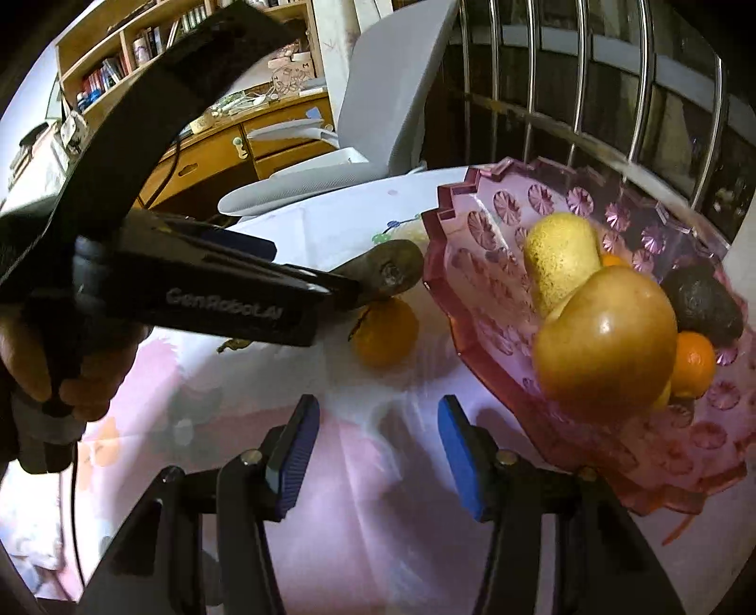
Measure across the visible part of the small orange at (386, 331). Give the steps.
Physical size ≈ 3.9 cm
Edges: (354, 350), (415, 315)
Apparent size = √((415 − 354)² + (350 − 315)²) = 70 px
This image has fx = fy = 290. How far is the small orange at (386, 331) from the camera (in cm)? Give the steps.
Distance = focal length × physical size / apparent size = 290 × 3.9 / 70 = 16.2 cm
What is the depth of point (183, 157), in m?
0.730
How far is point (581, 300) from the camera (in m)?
0.080
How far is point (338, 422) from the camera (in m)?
0.156
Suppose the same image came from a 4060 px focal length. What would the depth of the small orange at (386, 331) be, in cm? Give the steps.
Distance = focal length × physical size / apparent size = 4060 × 3.9 / 70 = 226.2 cm
